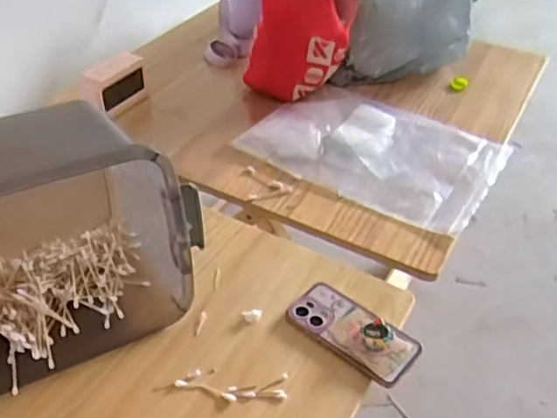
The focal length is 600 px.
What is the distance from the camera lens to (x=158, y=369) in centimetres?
68.5

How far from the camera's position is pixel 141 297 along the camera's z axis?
75.3cm

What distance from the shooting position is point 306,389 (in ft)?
2.24

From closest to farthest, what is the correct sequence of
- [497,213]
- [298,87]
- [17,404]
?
[17,404], [298,87], [497,213]

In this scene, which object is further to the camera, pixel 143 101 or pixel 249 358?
pixel 143 101

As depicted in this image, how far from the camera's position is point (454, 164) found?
1038 millimetres

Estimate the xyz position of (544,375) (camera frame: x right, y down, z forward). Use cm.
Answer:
(61.5, 38.6, 136.6)

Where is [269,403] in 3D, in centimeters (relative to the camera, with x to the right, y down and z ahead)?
(-1.0, 22.2, 66.4)

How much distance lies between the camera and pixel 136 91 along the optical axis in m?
1.15

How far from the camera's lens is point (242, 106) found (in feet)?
4.01

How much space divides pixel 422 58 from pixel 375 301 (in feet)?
2.18

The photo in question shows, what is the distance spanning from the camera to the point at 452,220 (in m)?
0.92

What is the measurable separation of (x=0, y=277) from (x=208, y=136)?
1.524ft

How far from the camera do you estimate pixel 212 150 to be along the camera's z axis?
1045mm

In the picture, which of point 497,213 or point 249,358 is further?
point 497,213

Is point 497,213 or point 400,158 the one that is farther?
point 497,213

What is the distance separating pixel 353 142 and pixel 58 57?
63.9 cm

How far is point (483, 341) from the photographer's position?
151.3 cm

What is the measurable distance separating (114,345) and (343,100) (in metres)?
0.67

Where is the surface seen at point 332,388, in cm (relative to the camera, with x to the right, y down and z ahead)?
(6.4, 21.1, 68.7)

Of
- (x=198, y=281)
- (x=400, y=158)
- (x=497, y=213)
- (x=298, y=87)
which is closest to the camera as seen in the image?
(x=198, y=281)

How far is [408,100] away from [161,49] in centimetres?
53.9

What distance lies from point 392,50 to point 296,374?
0.81m
